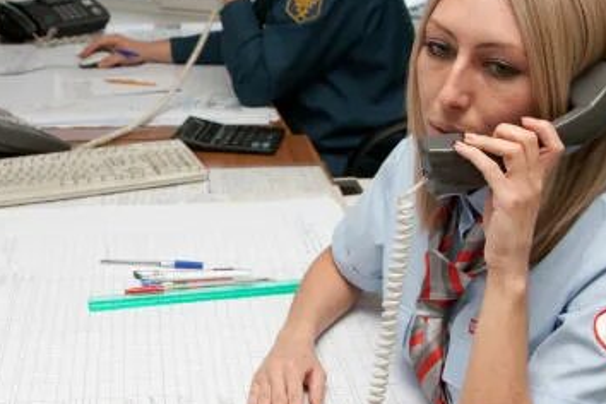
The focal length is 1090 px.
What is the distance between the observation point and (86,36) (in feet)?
9.41

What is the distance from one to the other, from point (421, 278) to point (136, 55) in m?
1.56

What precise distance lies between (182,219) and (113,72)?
1033mm

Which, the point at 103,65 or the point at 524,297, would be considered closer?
the point at 524,297

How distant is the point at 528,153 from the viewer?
0.95 m

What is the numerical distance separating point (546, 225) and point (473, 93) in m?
0.14

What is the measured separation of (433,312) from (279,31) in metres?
1.28

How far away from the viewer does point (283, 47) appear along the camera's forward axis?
2285 mm

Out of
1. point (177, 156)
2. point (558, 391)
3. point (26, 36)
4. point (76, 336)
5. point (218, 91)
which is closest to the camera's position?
point (558, 391)

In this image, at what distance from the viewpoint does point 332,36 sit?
2.36 meters

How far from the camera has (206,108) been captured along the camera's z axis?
87.4 inches

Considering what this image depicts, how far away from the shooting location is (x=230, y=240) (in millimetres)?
1458

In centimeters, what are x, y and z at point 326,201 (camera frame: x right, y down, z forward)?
(3, 0, 162)

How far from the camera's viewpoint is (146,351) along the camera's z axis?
1.14 meters

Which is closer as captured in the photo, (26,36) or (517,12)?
(517,12)

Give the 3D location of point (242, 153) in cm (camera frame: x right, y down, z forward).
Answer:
(-11, -9, 192)

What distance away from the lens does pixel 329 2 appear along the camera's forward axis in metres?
2.34

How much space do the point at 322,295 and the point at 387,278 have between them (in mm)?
204

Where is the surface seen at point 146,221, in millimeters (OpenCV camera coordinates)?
(-222, 28, 1526)

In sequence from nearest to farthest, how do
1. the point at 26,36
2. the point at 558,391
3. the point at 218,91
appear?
1. the point at 558,391
2. the point at 218,91
3. the point at 26,36

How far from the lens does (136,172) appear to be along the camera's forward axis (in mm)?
1740

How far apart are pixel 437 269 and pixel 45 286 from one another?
18.8 inches
